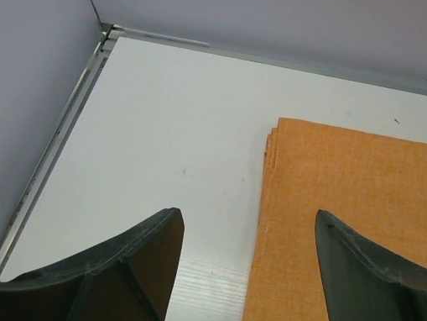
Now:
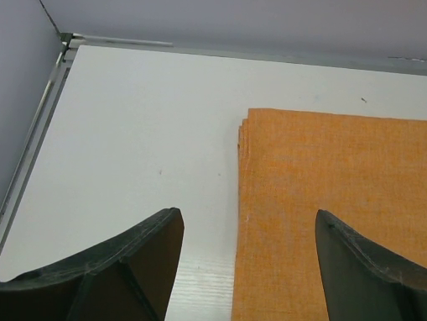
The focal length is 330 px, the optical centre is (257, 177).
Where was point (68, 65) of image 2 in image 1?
[105, 55]
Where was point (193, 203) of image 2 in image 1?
[213, 207]
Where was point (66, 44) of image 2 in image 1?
[106, 34]
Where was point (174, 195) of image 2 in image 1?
[194, 196]
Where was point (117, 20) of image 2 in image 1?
[158, 16]
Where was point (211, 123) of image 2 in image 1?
[240, 127]
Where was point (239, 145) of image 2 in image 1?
[266, 154]
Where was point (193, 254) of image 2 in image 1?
[208, 258]
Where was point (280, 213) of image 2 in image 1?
[300, 227]
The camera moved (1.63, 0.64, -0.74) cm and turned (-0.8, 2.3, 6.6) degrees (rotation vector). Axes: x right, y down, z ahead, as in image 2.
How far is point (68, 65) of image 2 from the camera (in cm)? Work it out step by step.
In image 1: (105, 55)
Lens distortion: small
Without the rotation = (105, 55) rotated by (0.8, -2.3, -6.6) degrees = (74, 67)
Parallax in x = 74 − 68 = 6 px, too small to triangulate
Depth ≈ 59.7 cm
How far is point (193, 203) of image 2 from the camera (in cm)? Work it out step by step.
In image 1: (213, 207)
Lens distortion: small
Without the rotation = (213, 207) rotated by (0.8, -2.3, -6.6) degrees = (203, 208)
Parallax in x = 203 − 193 = 10 px
Pixels from centre = 203 − 257 = -54 px
Depth = (focal length × move right − pixels from centre × move ahead) / parallax = (330 × 1.63 − (-54) × (-0.74)) / 10 = (537.9 − 39.96) / 10 = 497.94 / 10 = 49.8 cm
